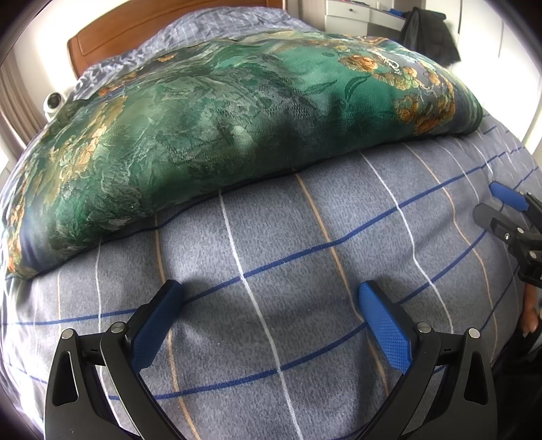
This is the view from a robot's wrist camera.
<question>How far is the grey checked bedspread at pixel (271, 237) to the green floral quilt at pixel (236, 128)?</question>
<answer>Around 6.2 cm, point to point.</answer>
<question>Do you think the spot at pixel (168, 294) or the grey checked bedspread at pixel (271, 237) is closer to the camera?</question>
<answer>The spot at pixel (168, 294), I think.</answer>
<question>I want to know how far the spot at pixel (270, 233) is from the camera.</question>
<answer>Estimated at 12.1 cm.</answer>
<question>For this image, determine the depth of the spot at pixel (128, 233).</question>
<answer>Roughly 12.7 cm.</answer>
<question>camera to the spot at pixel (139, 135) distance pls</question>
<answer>That's 8.7 cm.</answer>
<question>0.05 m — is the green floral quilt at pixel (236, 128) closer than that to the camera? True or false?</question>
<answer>false</answer>
